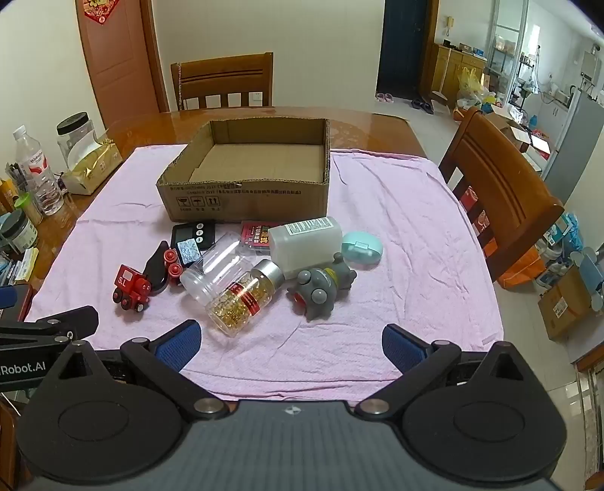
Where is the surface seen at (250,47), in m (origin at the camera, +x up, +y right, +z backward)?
(1.619, -0.314, -1.691)

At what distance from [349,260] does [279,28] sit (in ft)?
6.81

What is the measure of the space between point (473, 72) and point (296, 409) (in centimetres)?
417.7

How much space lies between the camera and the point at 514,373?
2.37 inches

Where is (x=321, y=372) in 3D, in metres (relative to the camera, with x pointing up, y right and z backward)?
(-0.120, 0.031, -0.280)

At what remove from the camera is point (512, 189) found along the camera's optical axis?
40.2cm

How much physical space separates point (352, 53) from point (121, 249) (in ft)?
6.96

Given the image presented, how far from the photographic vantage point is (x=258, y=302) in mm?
302

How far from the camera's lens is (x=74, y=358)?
65 mm

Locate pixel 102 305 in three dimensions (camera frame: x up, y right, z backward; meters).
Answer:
(-0.065, -0.264, -0.324)

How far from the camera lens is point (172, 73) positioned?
81.4cm

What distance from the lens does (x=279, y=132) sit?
21.26 inches

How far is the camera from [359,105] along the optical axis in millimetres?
2021

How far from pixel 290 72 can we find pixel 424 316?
2.17 metres

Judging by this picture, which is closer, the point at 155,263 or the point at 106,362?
the point at 106,362

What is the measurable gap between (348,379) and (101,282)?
362 millimetres

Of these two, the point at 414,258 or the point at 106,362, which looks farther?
the point at 414,258

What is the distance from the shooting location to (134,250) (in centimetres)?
38.8

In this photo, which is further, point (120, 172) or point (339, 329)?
point (120, 172)

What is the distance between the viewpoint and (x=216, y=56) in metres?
1.75

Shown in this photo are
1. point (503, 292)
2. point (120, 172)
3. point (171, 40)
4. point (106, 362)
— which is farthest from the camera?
point (171, 40)

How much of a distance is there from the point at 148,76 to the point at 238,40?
78.3 cm

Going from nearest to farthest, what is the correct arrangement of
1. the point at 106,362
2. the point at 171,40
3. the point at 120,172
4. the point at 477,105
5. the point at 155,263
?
the point at 106,362 → the point at 155,263 → the point at 120,172 → the point at 171,40 → the point at 477,105
